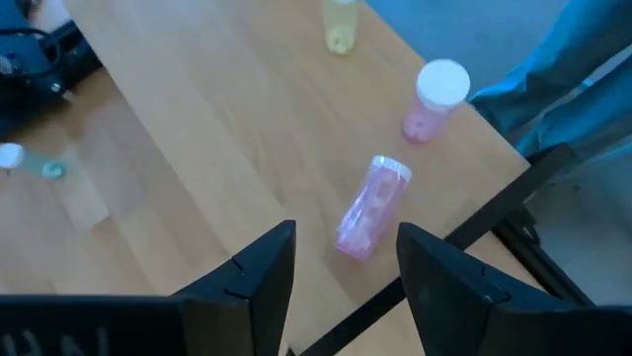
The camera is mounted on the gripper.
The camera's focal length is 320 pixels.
depth of the pink bottle near (372, 207)
Say it as you would aloud. Twenty-one centimetres.
Tell me if the spot at pixel (204, 236) is farther away than the spot at pixel (355, 147). Yes or no? Yes.
How far from the camera would you say the spot at pixel (68, 57) is? Say it as you would aloud. Forty-two centimetres.
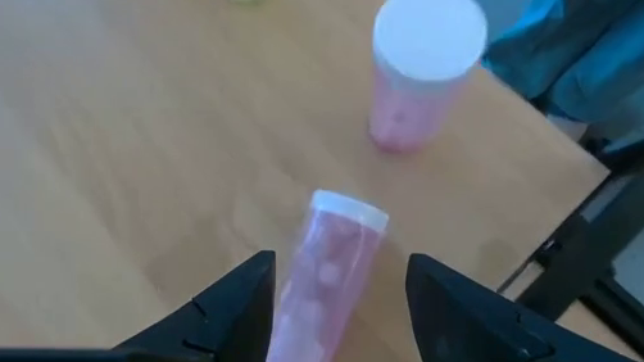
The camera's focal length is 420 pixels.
depth of the pink bottle near (326, 286)
Say it as you would aloud. Fourteen centimetres.
Tell me if the spot at pixel (461, 117) is farther away than the spot at pixel (384, 55). Yes or no? Yes.
How far from the camera would you say the spot at pixel (507, 193) is? Say it as you would aloud. Fifteen centimetres.
